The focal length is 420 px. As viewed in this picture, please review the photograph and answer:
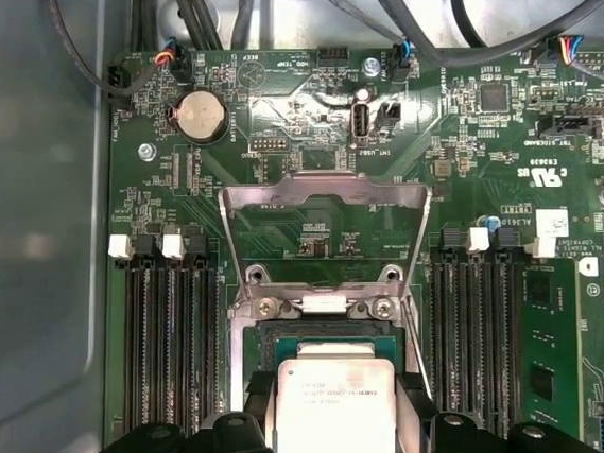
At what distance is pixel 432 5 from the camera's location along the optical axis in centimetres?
19.1

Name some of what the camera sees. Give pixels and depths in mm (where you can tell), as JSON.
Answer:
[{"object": "green motherboard", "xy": [292, 115], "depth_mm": 177}, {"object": "thin silvery cpu cover", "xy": [323, 193]}]

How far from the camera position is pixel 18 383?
0.128 meters

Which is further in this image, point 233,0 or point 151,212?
point 233,0

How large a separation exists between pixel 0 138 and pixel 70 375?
87 mm

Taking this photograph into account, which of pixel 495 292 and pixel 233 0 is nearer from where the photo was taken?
pixel 495 292

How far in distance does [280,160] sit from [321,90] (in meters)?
0.034

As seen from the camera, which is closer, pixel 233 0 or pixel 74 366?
pixel 74 366

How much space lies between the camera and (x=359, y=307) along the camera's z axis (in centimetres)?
16.5

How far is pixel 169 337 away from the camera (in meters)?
0.171

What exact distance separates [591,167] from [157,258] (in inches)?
7.12

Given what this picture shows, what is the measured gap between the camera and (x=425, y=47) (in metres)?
0.153

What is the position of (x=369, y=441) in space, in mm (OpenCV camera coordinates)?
(25, 79, 153)

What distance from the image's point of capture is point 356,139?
16.5cm

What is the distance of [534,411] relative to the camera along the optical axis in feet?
0.504

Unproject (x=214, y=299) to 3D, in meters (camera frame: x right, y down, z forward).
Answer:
(-0.035, 0.030, 0.171)

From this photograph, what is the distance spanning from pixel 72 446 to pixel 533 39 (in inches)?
9.36

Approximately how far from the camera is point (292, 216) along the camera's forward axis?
0.572 feet
